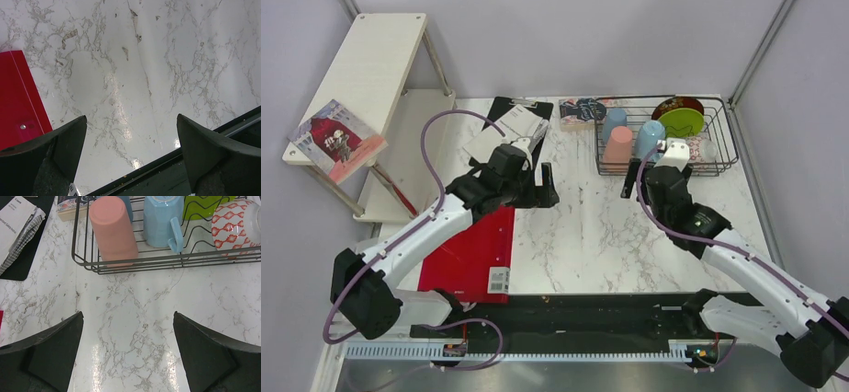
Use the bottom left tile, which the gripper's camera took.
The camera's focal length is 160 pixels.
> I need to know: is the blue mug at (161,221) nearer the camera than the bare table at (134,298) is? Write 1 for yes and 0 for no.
1
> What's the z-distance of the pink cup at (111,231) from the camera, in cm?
Roughly 26.3 cm
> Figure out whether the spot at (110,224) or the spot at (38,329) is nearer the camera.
The spot at (110,224)
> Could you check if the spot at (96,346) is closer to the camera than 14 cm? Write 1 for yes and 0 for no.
0
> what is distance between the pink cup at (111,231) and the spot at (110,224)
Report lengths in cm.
Roughly 1.2 cm
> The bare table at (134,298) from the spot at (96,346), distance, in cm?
Roughly 13.4 cm
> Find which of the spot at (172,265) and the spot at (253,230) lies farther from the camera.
The spot at (172,265)
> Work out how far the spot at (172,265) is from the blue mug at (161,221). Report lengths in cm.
Roughly 11.1 cm
